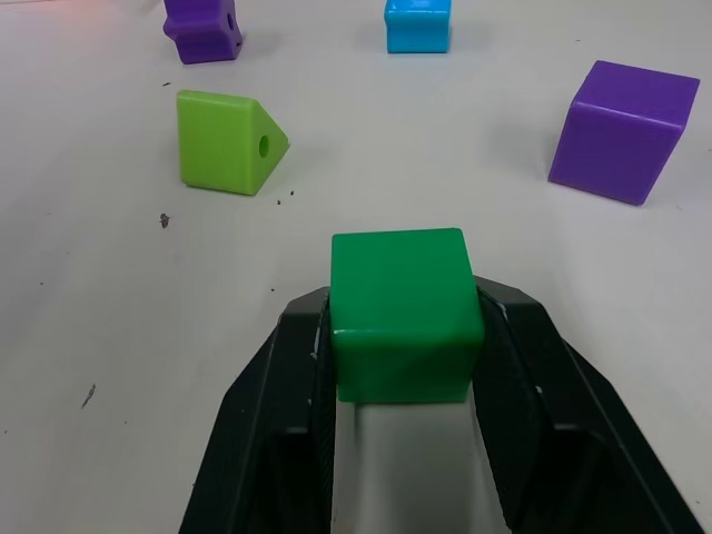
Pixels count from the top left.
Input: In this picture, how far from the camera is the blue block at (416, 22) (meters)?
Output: Around 0.192 meters.
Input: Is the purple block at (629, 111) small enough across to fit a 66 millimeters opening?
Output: Yes.
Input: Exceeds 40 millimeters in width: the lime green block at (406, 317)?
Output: No.
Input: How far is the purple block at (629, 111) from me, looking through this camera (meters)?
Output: About 0.117 meters from the camera.
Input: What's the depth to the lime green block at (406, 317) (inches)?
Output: Around 3.1 inches.
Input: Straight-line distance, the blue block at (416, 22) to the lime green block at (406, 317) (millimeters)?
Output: I get 164 millimeters.
